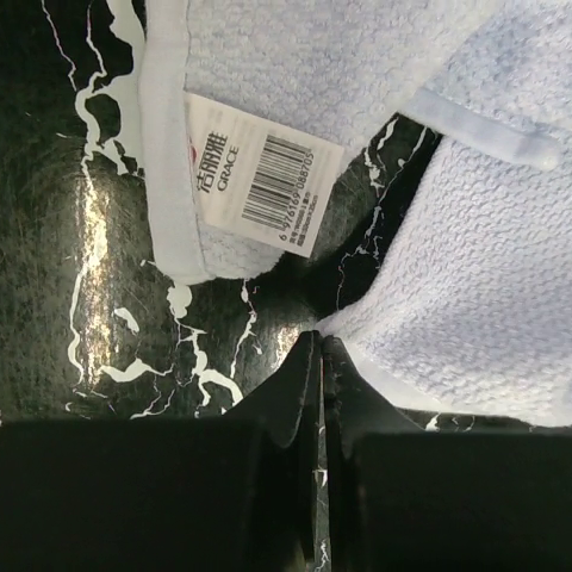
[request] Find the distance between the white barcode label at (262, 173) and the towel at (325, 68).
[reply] 3.6 cm
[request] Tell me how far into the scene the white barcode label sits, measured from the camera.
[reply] 14.1 cm
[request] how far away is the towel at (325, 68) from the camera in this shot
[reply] 13.5 cm
